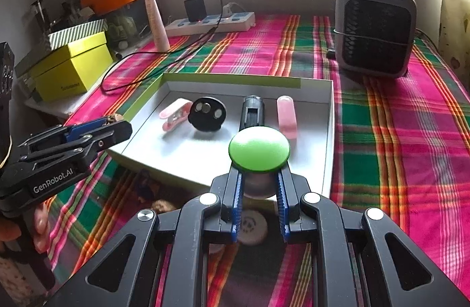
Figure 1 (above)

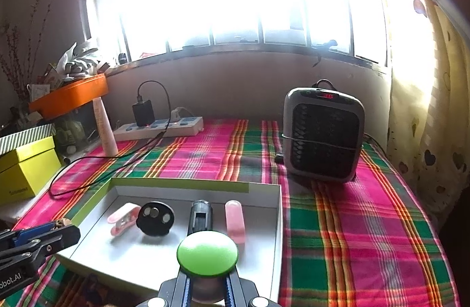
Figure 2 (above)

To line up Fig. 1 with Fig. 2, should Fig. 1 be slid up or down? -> down
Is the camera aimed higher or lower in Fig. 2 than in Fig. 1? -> higher
